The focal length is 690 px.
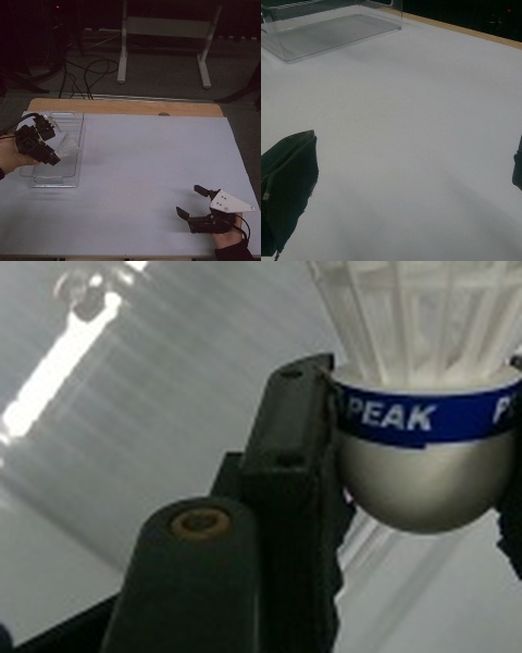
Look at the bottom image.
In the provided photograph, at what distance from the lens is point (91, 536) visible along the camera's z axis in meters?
0.262

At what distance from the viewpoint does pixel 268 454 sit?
80 mm

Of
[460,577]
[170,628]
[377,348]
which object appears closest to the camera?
[170,628]

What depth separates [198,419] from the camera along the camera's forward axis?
25.2 cm

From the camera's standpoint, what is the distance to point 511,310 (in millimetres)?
82

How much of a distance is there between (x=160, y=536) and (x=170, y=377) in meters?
0.185

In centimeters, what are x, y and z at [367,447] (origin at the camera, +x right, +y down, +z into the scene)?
(1.4, -0.1, 9.1)

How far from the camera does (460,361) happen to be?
85 millimetres

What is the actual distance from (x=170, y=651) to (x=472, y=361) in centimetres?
5.2

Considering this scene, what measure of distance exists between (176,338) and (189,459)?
44 mm

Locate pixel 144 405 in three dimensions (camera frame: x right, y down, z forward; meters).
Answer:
(-0.041, -0.019, 0.254)

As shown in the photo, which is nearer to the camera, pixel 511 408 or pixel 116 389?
pixel 511 408

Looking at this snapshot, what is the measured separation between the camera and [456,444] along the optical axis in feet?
0.287

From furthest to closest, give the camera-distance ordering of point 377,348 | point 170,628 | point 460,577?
point 460,577 > point 377,348 > point 170,628

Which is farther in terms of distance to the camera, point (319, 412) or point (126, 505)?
point (126, 505)

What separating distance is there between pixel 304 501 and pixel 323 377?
28mm

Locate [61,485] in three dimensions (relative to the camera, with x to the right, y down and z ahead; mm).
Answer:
(-70, 9, 261)

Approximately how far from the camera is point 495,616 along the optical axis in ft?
0.811

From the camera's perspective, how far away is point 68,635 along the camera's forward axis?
0.072 metres

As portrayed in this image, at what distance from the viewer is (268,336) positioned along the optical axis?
9.68 inches
